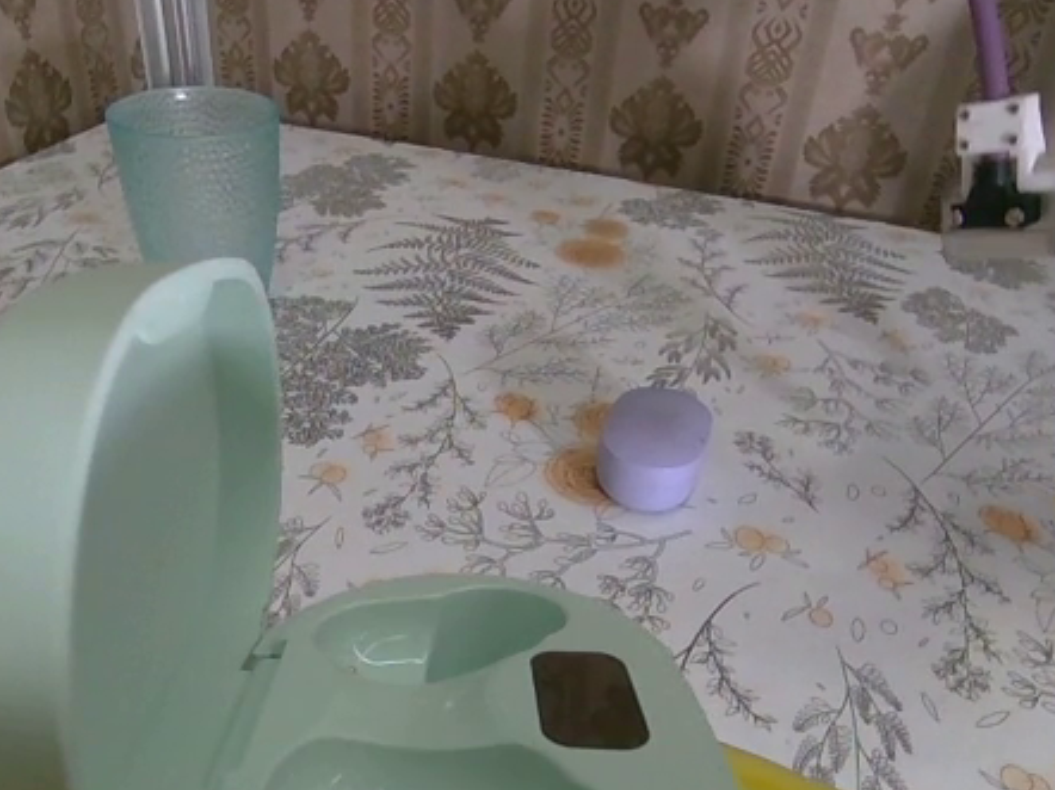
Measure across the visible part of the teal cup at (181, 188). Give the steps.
True size ~ 6.9 cm
Endpoints: (122, 190), (277, 185)
Size in pixels = sqrt((277 - 122)**2 + (190 - 185)**2) = 155 px
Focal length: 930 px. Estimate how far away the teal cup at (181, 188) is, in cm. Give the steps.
Distance = focal length * true size / size in pixels = 930 * 6.9 / 155 = 41.4 cm
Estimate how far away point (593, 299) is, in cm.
50.2
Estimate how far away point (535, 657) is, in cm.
8.2
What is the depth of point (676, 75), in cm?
66.0
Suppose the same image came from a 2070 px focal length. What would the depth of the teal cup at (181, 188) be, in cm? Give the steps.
Distance = focal length * true size / size in pixels = 2070 * 6.9 / 155 = 92.1 cm
